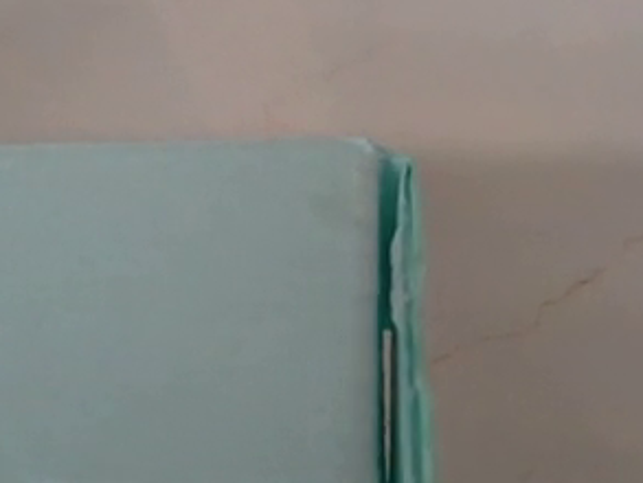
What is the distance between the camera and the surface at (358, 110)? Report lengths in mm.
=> 282
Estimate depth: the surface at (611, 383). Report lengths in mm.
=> 207
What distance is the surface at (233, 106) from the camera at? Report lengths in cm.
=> 29.8
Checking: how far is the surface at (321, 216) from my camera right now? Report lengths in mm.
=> 66
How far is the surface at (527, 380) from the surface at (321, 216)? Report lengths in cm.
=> 16.0
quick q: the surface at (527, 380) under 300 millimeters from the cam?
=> Yep
